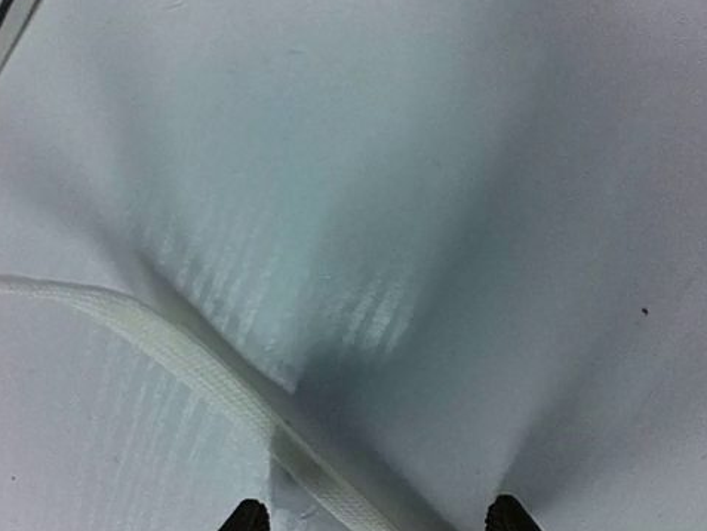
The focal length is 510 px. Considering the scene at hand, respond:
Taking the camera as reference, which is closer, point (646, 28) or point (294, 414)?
point (646, 28)

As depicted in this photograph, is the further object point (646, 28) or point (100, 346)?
point (100, 346)

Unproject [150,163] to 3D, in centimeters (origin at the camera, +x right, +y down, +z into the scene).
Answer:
(-4.2, -2.1, 9.8)

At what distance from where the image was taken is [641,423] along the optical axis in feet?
0.280

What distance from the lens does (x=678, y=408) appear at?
83 millimetres

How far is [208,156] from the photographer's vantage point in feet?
0.311

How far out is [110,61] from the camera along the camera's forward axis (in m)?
0.097

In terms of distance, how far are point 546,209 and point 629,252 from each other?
18mm

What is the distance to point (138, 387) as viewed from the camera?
4.13 inches

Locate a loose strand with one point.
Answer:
(212, 365)

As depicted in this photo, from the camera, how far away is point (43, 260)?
10.6 centimetres

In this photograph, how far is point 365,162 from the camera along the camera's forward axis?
89 mm

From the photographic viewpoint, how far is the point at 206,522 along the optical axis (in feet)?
0.350

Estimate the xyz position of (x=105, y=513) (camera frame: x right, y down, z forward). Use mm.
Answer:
(-66, 65, 113)

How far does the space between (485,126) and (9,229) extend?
0.367 ft

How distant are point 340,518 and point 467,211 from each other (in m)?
0.068

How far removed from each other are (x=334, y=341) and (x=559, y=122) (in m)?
0.057
